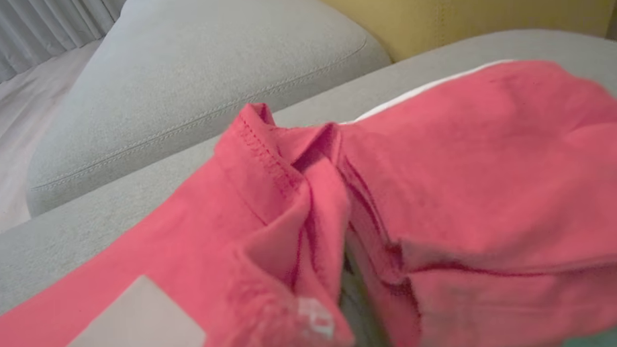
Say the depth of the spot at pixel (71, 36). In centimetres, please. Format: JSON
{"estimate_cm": 293}
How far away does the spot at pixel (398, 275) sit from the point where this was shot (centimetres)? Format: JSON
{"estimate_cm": 10}
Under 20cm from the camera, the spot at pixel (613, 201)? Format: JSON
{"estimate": true}
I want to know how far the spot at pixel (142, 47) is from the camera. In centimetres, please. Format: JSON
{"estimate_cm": 62}
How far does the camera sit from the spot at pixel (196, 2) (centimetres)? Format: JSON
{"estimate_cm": 81}
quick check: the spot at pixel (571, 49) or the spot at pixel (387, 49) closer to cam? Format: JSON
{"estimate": "spot at pixel (571, 49)"}
